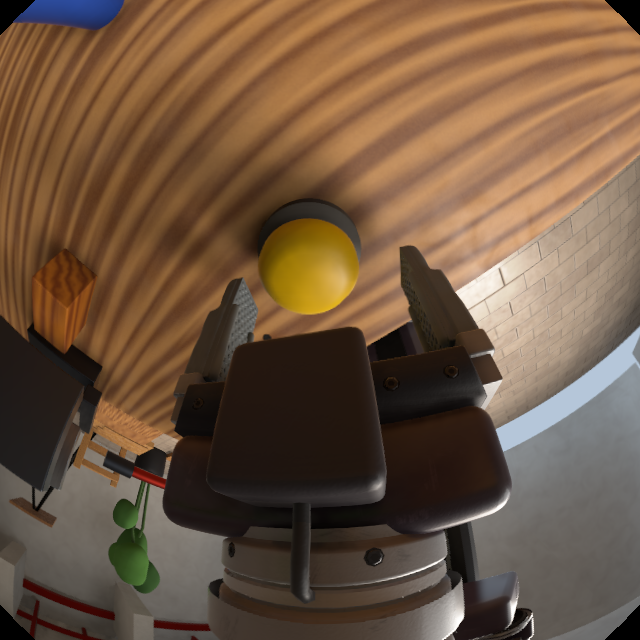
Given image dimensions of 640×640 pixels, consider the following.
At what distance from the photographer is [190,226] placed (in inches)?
6.16

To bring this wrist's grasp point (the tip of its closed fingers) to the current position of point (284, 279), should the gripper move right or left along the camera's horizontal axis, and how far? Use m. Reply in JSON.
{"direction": "left", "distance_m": 0.021}

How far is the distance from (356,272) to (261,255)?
5.3cm

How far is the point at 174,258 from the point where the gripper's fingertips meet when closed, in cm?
11.7

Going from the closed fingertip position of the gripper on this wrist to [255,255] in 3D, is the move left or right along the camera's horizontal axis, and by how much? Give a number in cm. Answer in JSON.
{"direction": "left", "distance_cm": 4.8}

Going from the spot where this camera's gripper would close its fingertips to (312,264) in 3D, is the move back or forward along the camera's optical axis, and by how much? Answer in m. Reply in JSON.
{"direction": "back", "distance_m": 0.028}

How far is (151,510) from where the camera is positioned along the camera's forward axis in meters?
3.560

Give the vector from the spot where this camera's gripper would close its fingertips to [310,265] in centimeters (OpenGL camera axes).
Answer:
(-0.7, 0.3, 2.8)

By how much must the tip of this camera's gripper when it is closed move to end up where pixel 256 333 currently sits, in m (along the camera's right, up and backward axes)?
(-0.059, -0.037, -0.069)

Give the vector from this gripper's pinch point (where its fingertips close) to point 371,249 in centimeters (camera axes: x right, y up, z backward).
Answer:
(3.4, 2.4, -1.7)

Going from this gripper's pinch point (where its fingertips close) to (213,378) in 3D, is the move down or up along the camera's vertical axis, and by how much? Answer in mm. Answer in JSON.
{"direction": "down", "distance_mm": 49}

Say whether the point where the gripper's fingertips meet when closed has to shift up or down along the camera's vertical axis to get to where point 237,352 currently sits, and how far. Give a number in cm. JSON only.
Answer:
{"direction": "down", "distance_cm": 3.2}

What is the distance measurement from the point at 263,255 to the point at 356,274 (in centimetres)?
5.2

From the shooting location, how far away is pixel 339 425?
4.0cm

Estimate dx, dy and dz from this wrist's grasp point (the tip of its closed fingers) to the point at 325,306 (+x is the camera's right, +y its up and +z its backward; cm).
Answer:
(0.1, -1.7, 1.0)

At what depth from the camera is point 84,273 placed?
16.3cm

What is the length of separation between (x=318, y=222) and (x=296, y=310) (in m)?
0.052

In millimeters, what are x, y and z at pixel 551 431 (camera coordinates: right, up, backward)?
(4413, -2126, -3175)

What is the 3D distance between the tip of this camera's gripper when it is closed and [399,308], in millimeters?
84

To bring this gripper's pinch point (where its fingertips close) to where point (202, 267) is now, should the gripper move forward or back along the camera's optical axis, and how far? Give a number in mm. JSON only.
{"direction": "forward", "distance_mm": 23}
